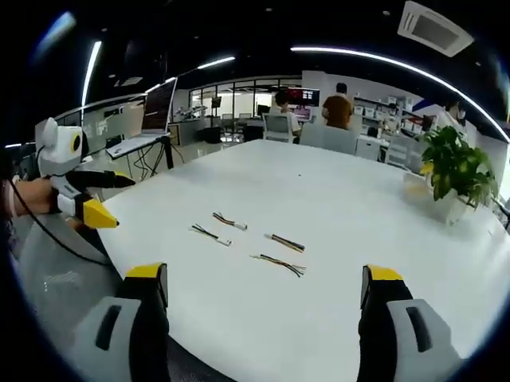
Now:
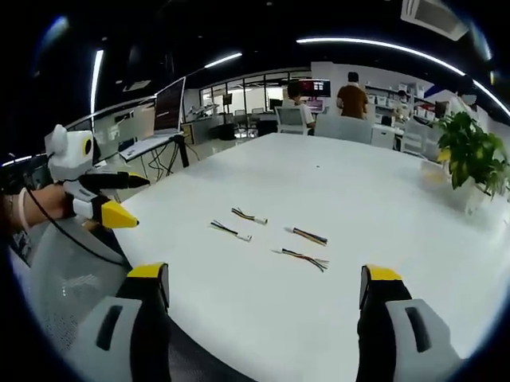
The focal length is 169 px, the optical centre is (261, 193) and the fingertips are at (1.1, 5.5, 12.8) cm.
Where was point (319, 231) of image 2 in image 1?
[297, 238]
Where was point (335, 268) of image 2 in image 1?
[313, 274]
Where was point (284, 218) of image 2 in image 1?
[264, 224]
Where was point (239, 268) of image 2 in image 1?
[218, 272]
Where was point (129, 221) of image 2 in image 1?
[109, 221]
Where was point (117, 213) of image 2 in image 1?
[98, 213]
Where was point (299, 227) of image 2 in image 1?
[278, 234]
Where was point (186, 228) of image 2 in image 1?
[168, 230]
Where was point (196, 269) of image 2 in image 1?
[177, 271]
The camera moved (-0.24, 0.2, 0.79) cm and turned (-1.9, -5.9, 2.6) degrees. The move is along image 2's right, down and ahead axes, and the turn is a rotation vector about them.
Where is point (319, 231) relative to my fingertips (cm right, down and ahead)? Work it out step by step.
In image 1: (297, 238)
Lens distortion: small
With the camera's turn undone = (297, 238) rotated by (1.9, 5.9, -2.6) degrees = (317, 231)
Parallax in x = 317 - 319 = -2 px, too small to triangulate
Depth by eye ~ 29.8 cm
Right of the camera ~ 10.7 cm
Down from the camera ~ 7.0 cm
Offset = (right, down, depth) - fingertips = (10.7, 7.0, 29.8) - (1.1, 5.5, 12.8) = (9.6, 1.5, 17.0) cm
Is that point where the fingertips would close? no
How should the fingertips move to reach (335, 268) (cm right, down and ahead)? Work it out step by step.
In image 1: (313, 274)
Lens distortion: too large to triangulate
Depth by eye ~ 22.1 cm
Right of the camera ~ 11.3 cm
Down from the camera ~ 11.4 cm
Offset = (right, down, depth) - fingertips = (11.3, 11.4, 22.1) - (1.1, 5.5, 12.8) = (10.2, 5.9, 9.3) cm
Is that point where the fingertips would close? no
